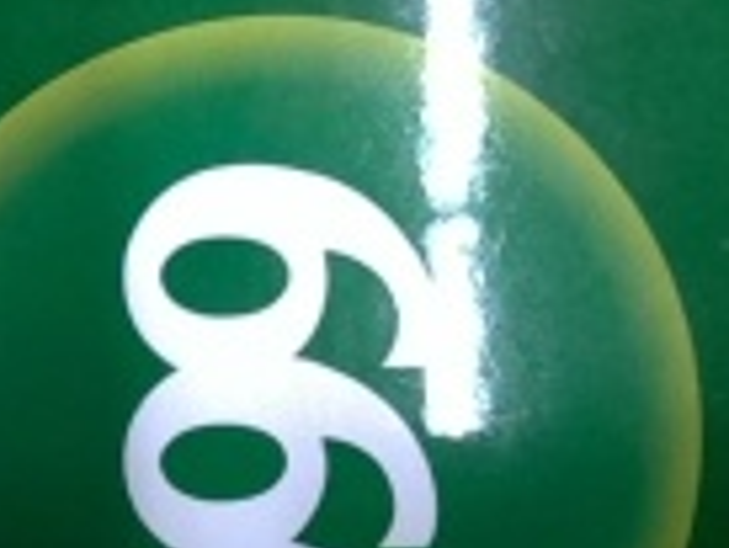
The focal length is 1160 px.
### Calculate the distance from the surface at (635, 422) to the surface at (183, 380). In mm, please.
30

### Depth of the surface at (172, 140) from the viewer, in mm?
72

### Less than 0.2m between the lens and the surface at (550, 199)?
Yes

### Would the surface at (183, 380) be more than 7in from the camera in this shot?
No

